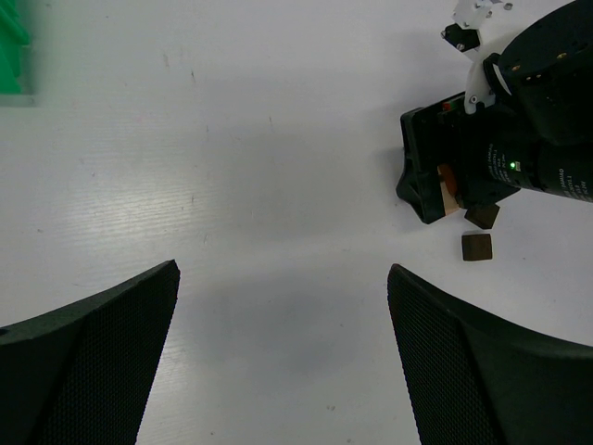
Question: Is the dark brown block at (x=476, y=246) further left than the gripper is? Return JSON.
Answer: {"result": false}

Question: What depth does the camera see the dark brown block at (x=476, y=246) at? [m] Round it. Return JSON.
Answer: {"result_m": 0.41}

